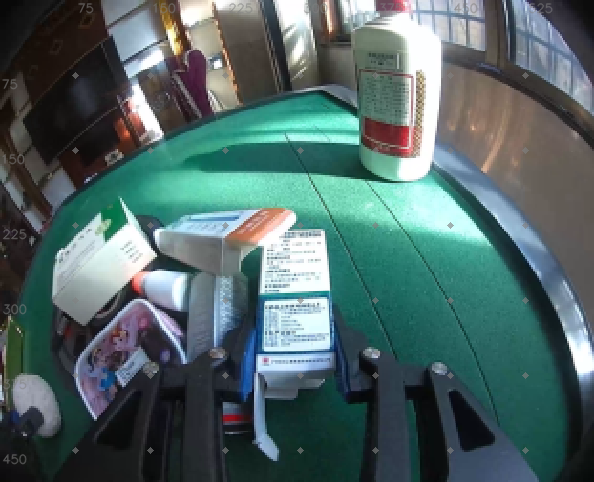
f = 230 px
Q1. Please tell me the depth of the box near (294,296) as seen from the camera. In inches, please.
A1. Approximately 4.1 in.

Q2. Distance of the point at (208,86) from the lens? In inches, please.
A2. Roughly 56.8 in from the viewpoint.

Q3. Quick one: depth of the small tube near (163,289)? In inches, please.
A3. The camera is 5.2 in from the small tube near (163,289).

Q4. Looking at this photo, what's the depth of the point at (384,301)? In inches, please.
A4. Roughly 5.2 in from the viewpoint.

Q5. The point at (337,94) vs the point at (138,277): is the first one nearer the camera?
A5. No

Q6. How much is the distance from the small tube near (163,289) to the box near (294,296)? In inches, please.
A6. Looks like 3.6 in.

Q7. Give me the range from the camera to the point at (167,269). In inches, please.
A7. I'd say 6.7 in.

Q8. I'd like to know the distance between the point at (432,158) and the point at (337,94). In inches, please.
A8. It's about 11.4 in.

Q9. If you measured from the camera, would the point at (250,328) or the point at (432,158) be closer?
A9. Closer: the point at (250,328)

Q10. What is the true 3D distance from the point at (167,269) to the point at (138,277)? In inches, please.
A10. My estimate is 1.0 in.

